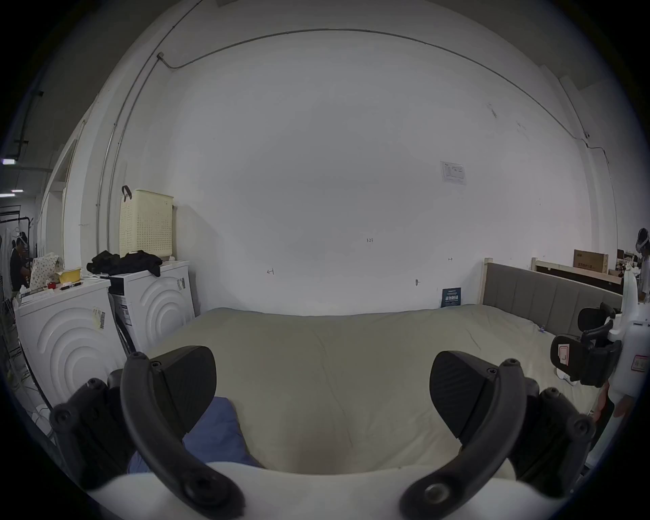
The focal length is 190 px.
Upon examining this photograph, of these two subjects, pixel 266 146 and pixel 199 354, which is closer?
pixel 199 354

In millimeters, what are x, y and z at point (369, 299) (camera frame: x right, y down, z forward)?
(291, 252, 1224)

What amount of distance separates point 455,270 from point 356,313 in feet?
2.586

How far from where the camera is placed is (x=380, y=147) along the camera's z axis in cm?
112.2

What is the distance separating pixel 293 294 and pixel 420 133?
1474mm

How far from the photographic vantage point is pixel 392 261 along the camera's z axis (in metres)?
1.199

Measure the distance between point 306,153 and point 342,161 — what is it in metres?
0.243

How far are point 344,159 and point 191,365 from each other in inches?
51.22

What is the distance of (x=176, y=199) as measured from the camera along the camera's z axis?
1.183m

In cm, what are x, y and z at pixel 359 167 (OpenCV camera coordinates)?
(21.9, -61.0, 114.2)

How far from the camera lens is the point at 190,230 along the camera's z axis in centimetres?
120.8

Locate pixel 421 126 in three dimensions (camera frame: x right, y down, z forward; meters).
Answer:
(0.721, -1.009, 1.087)

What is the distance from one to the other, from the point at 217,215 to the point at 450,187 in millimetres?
1678

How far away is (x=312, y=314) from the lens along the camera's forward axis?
1237 mm

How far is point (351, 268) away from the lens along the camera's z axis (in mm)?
1208

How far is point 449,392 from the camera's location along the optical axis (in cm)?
5.9

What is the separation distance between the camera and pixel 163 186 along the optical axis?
3.840 ft

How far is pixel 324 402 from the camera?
462mm

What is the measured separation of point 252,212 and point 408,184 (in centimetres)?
105.3

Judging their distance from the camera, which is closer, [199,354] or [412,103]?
[199,354]

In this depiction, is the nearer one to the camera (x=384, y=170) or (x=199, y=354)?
(x=199, y=354)
